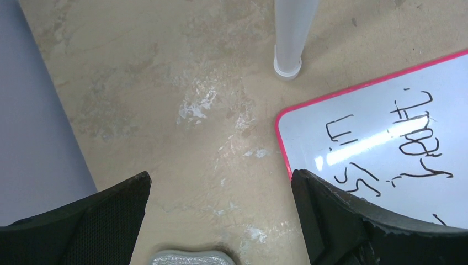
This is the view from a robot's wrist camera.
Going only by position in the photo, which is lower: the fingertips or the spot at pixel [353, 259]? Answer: the spot at pixel [353, 259]
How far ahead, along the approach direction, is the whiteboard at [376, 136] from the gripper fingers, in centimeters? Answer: 12.5
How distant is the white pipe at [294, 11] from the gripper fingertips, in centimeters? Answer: 10.5
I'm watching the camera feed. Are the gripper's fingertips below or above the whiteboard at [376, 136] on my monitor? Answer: below
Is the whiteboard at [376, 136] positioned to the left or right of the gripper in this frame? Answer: right
